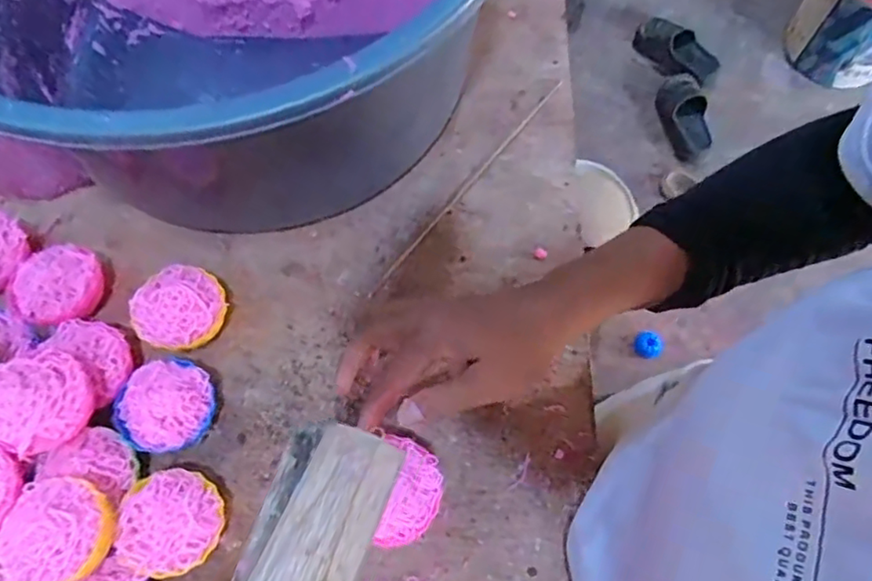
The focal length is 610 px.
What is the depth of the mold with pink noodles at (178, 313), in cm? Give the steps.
Opposite edges: (128, 308), (229, 308)
True span: about 7.2 cm
Span in the image = 229 - 128 = 101 px
Depth = focal length * true span / span in the image = 610 * 7.2 / 101 = 43.5 cm
